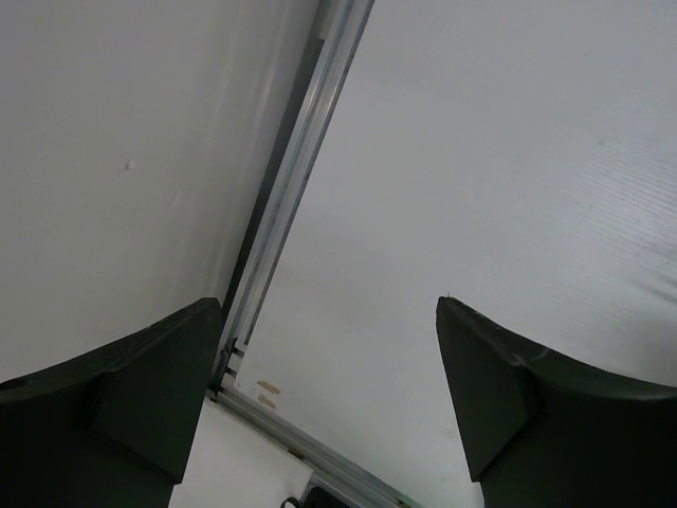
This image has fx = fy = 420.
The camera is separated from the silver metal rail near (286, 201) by 47.6 centimetres.
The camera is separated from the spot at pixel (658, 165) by 34.3 centimetres.
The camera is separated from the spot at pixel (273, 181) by 50.1 centimetres.
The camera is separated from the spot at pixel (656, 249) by 34.9 centimetres.
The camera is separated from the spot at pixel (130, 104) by 31.1 centimetres.
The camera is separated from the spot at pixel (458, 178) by 40.1 centimetres.
